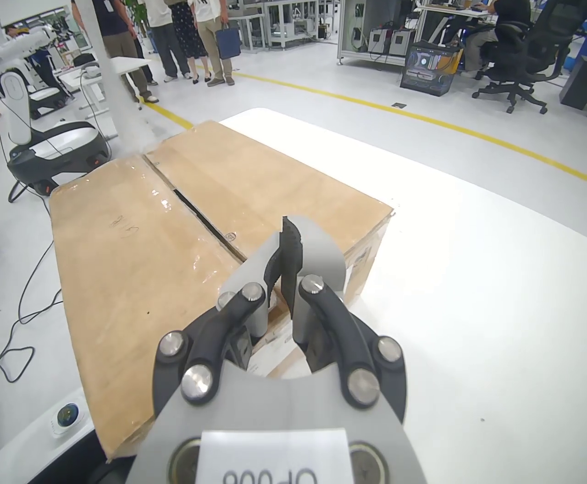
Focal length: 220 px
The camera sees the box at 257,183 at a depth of 0.22 metres.
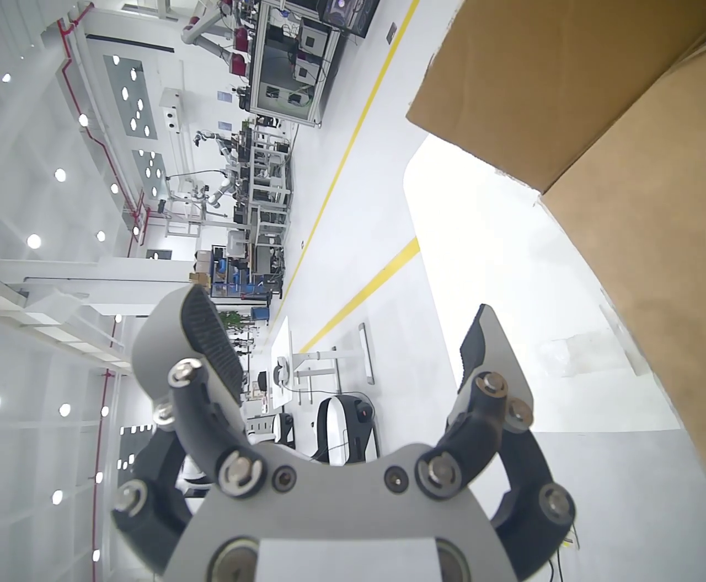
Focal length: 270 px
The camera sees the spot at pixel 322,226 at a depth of 3.08 metres.
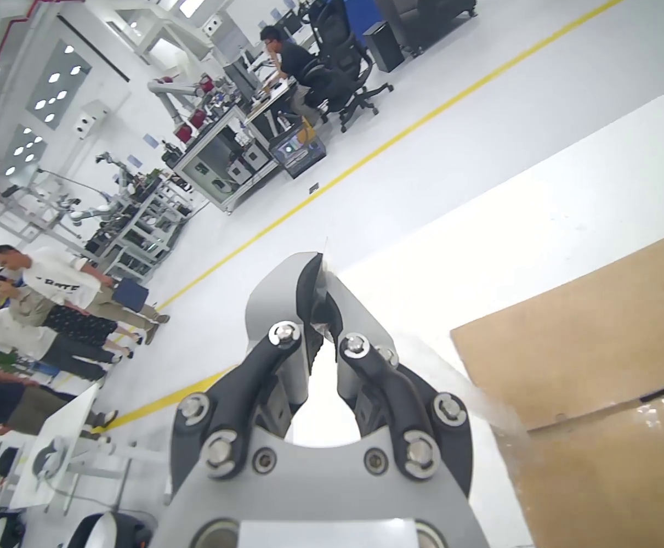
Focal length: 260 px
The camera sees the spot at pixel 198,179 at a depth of 3.20 metres.
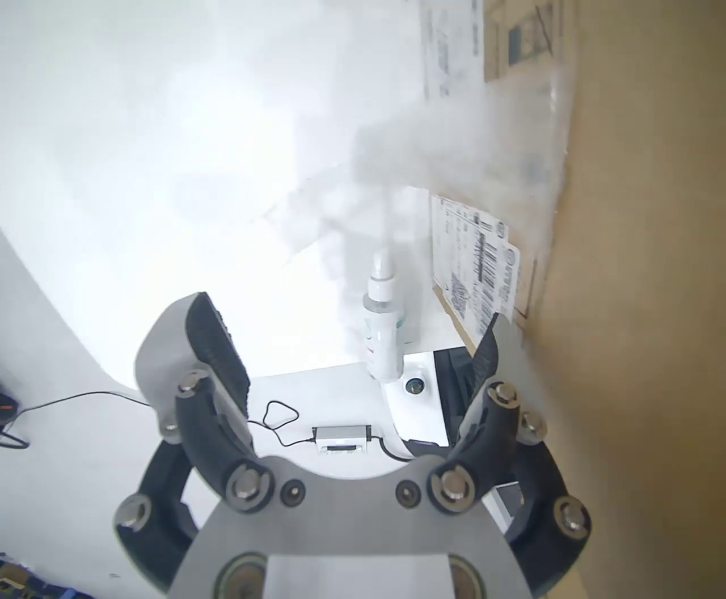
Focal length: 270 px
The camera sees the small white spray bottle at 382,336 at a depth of 0.25 metres.
